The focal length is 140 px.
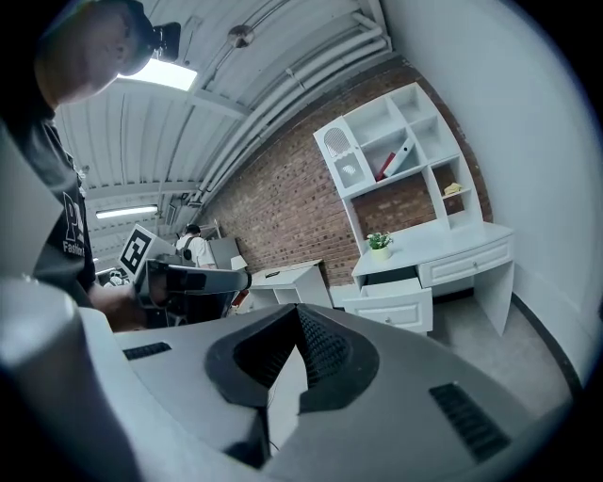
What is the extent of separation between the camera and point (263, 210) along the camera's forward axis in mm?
2060

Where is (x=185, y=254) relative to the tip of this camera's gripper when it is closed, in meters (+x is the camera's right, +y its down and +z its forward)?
(-0.180, -0.023, 0.092)

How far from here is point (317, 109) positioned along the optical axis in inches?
52.23

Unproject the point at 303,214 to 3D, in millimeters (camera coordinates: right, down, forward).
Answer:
(68, -269, 1701)

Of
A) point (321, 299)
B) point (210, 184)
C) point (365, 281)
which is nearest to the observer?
point (365, 281)

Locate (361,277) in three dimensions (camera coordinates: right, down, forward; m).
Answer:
(0.446, 0.290, 0.934)

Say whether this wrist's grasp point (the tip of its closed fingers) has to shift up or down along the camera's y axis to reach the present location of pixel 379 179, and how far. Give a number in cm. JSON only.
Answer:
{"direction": "up", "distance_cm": 49.8}

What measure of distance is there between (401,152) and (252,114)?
1.537 meters

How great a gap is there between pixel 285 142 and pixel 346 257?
1617mm

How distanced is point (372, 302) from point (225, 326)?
647 mm

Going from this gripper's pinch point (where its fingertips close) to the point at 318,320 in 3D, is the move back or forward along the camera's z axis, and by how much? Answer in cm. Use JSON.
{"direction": "back", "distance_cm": 2.5}

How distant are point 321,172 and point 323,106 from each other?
810mm

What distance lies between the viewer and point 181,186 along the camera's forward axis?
7.513ft

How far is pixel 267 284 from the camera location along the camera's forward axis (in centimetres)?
136.7

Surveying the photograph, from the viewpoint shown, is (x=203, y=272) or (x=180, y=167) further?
(x=180, y=167)

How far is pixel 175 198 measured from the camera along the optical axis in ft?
8.834

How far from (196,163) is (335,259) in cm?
279.1

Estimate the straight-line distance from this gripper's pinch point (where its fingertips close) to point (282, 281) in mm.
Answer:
1282

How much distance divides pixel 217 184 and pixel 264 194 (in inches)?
43.81

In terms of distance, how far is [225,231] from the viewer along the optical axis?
276.2cm

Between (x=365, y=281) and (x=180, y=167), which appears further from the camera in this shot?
(x=180, y=167)

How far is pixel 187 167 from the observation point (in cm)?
204.1

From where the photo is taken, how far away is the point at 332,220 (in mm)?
1523

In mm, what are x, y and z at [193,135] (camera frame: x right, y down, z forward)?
(-1484, -1441, 1486)

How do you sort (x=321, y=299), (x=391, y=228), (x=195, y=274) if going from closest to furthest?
(x=195, y=274) < (x=391, y=228) < (x=321, y=299)

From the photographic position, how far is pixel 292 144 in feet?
5.228
